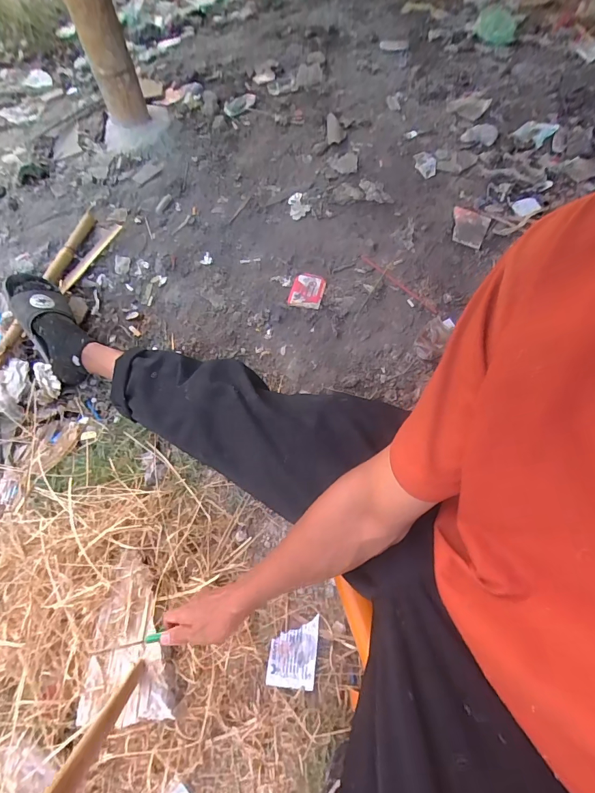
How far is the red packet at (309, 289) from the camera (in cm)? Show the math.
Opposite edges: (311, 274), (301, 308)
Physical span ≈ 8.5 cm
Apparent span = √((311 − 301)² + (308 − 274)²) = 35 px
Focal length ≈ 400 px
Depth = focal length × physical span ÷ apparent span = 400 × 8.5 ÷ 35 = 97.1 cm
